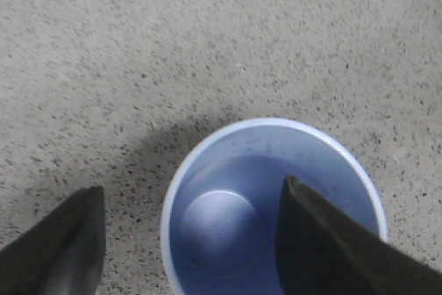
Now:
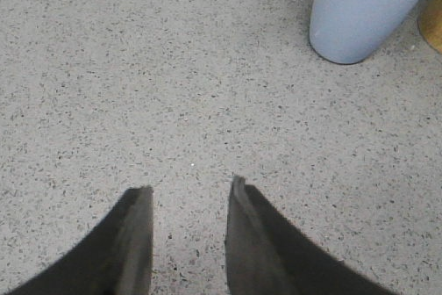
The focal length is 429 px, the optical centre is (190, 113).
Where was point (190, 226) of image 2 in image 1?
out of view
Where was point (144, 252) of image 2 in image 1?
on the gripper
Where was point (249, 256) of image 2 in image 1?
on the gripper
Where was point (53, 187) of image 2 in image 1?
out of view
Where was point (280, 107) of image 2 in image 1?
hidden
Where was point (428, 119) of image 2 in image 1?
out of view
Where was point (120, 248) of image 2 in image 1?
on the gripper
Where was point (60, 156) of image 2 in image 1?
out of view
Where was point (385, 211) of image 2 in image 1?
out of view
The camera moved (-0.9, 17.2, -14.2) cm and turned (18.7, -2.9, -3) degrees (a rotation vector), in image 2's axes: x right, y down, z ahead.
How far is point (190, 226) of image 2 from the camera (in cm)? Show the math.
In image 1: out of view, so can't triangulate
Depth by eye: about 27.9 cm
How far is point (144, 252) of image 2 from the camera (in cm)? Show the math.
In image 1: it moves with the camera, so can't triangulate
Depth by eye: about 10.6 cm
